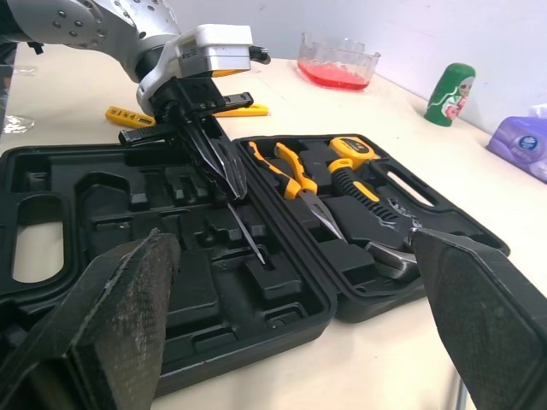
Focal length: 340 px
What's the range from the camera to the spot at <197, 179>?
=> 300 millimetres
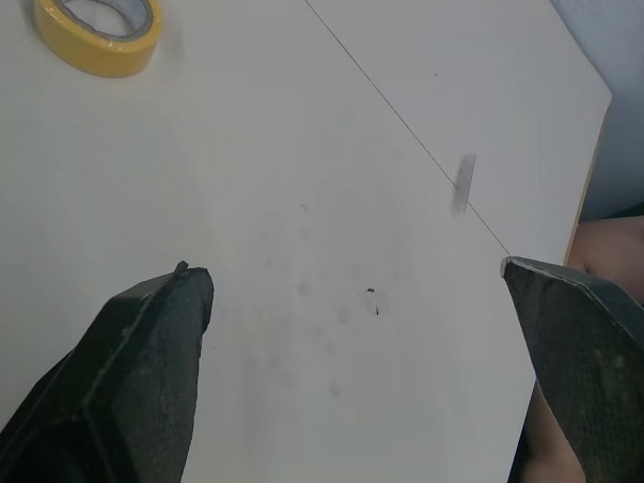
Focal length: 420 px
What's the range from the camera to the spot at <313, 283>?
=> 235 millimetres
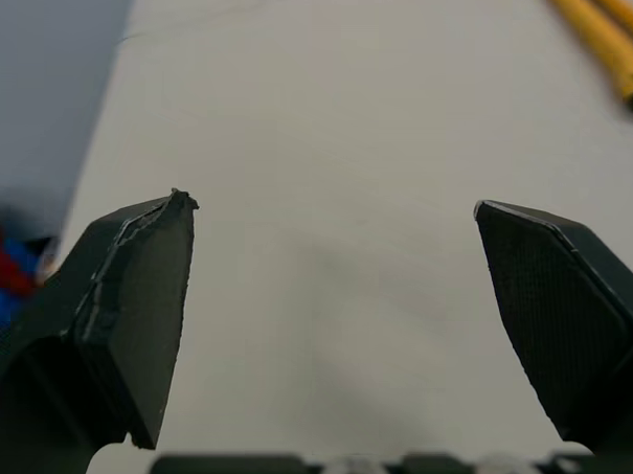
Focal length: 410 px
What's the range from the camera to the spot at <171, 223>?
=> 81 millimetres
